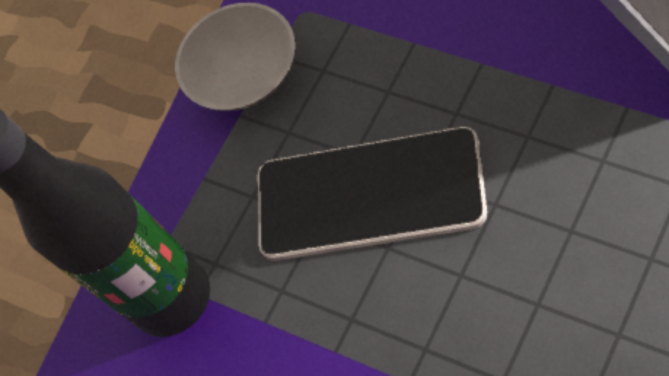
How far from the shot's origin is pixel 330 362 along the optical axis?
0.698 meters

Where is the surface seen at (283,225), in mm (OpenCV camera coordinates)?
(-35, 26, 744)

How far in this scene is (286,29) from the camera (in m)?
0.797

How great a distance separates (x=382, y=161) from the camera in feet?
2.445

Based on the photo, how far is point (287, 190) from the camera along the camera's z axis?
755 mm

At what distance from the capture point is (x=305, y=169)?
759 millimetres

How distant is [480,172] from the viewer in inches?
28.42

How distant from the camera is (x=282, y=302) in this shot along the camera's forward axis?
0.727m

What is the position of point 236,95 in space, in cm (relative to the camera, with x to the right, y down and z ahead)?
(-7.1, -6.8, 80.8)

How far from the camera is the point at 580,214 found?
0.696m

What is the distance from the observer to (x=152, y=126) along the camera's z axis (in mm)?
1878
